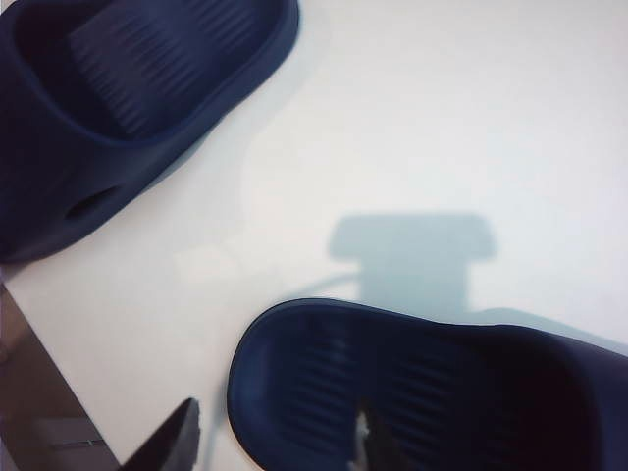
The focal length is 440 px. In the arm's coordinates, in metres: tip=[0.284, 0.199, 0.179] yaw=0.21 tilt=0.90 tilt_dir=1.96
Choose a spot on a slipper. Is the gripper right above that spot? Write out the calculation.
Slipper: at (114, 83)
Going straight down, the gripper lands at: (362, 397)
Offset right in the image ≈ -0.140 m
Offset up in the image ≈ 0.172 m
Image right, in the arm's axes = (cos(yaw), sin(yaw)) = (cos(0.21), sin(0.21)) = (0.978, 0.208)
Image up, in the arm's axes = (-sin(yaw), cos(yaw)) = (-0.208, 0.978)
Move = offset right × image right + offset up × image up = -0.140 × (0.978, 0.208) + 0.172 × (-0.208, 0.978) = (-0.173, 0.139) m
Target = tip + move = (0.284, 0.199) + (-0.173, 0.139) = (0.111, 0.338) m
Distance to move = √((-0.173)² + 0.139²) = 0.222 m
Lined up (within 0.02 m)? 0.222 ≥ 0.02, so no
